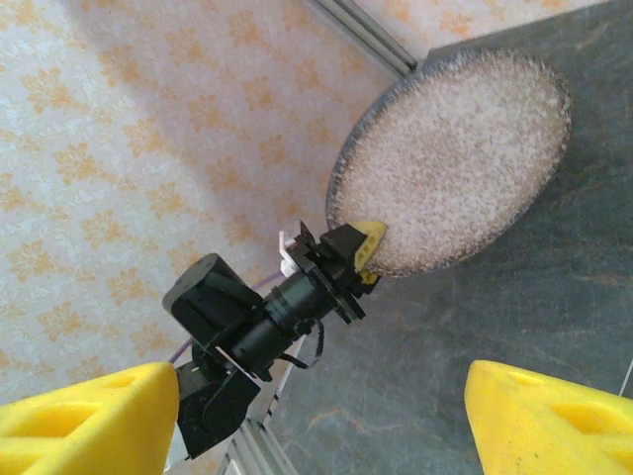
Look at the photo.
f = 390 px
Question: How far must I translate sideways so my jaws align with the speckled grey-brown round plate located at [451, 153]? Answer in a sentence.
Answer: Compared with the fingertips, the speckled grey-brown round plate sits off to the side by 13.5 centimetres to the right.

